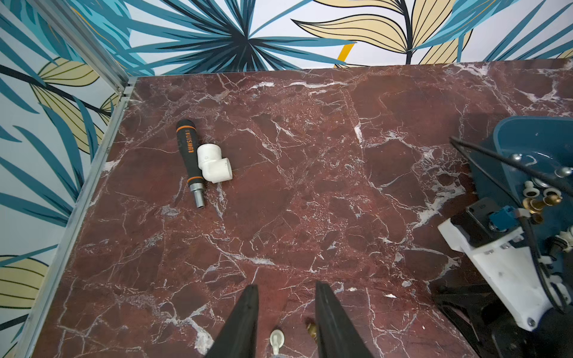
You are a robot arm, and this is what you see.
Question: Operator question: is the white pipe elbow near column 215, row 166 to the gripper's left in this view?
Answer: Yes.

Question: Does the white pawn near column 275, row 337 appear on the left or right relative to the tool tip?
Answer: left

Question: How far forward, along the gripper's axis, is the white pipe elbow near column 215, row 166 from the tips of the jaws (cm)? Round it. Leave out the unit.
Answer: 23

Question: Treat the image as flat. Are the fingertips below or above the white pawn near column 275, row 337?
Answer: Above.

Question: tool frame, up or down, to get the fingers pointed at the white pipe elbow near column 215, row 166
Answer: down

